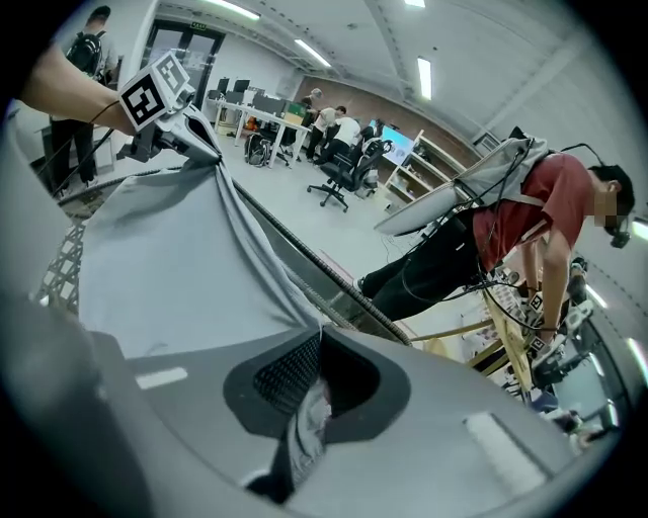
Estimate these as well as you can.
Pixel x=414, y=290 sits 64 centimeters from the camera.
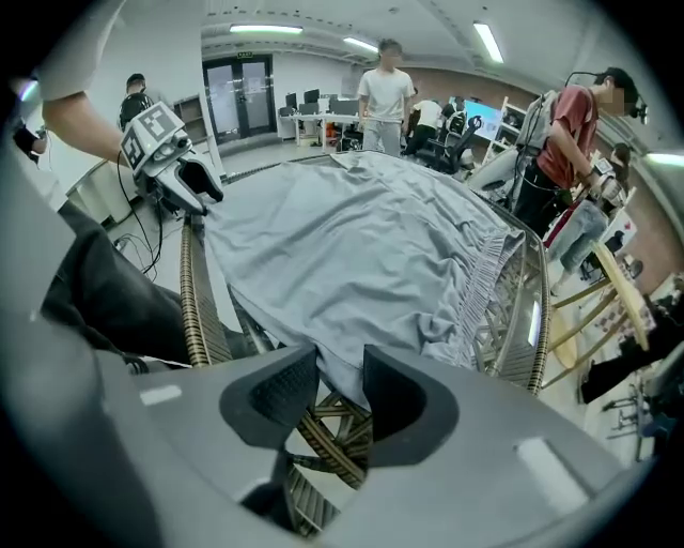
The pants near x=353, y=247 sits 19 centimeters from the camera.
